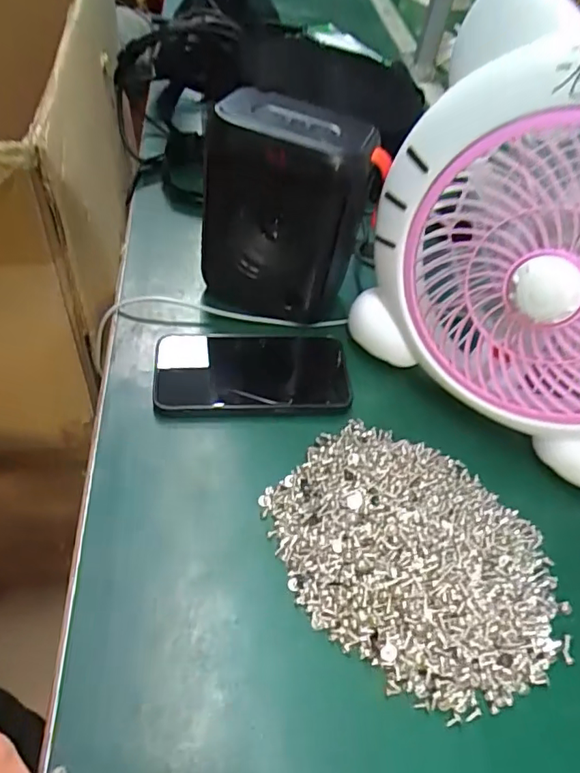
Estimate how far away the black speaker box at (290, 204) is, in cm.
41.4
